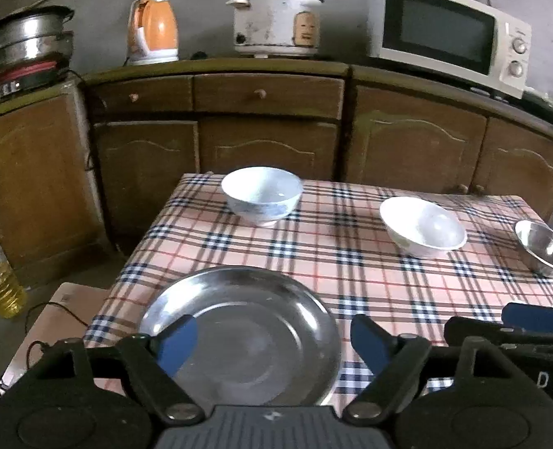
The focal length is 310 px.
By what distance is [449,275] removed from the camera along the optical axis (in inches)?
16.67

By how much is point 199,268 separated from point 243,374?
17.3 cm

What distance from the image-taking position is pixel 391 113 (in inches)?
27.27

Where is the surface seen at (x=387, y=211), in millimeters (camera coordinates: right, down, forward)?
(183, -24, 487)

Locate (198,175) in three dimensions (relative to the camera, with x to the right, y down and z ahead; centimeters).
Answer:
(-17.2, -11.1, 66.3)

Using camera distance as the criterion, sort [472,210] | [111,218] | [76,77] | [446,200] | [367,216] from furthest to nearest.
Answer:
[111,218], [76,77], [446,200], [472,210], [367,216]

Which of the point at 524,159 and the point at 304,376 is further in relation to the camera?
the point at 524,159

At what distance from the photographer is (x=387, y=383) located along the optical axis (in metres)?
0.07

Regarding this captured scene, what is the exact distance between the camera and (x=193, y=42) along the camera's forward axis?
1.08 m

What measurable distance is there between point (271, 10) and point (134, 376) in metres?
0.91

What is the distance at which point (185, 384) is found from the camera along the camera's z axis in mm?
266

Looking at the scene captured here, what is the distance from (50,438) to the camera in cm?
3.8

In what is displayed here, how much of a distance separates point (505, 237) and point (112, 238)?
1.22 meters

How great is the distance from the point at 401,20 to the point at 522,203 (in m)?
0.59

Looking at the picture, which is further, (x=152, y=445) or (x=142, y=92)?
(x=142, y=92)

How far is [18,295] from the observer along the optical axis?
0.79 meters

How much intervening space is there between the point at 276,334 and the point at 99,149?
85.7 centimetres

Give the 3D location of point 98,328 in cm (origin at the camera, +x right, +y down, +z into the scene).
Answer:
(-20.7, 11.6, 30.0)

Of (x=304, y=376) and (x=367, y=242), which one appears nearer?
(x=304, y=376)

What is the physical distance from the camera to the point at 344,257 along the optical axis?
0.45 metres

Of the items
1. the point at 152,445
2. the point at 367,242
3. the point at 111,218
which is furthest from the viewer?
the point at 111,218

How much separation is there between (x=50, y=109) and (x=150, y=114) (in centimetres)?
33.3

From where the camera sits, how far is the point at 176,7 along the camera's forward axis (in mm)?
994
